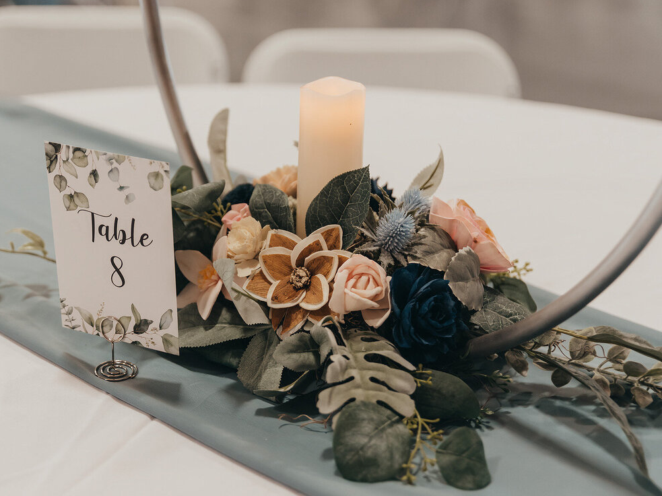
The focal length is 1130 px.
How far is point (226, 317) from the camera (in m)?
0.99
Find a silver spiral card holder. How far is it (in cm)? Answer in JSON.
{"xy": [114, 365], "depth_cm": 103.2}
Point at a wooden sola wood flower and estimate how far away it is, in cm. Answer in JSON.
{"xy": [298, 276], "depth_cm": 96.3}
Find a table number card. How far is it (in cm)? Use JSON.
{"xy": [114, 244], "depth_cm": 98.3}
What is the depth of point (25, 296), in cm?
117.0
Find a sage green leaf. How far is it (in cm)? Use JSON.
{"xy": [609, 408], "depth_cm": 90.2}
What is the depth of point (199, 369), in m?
1.03
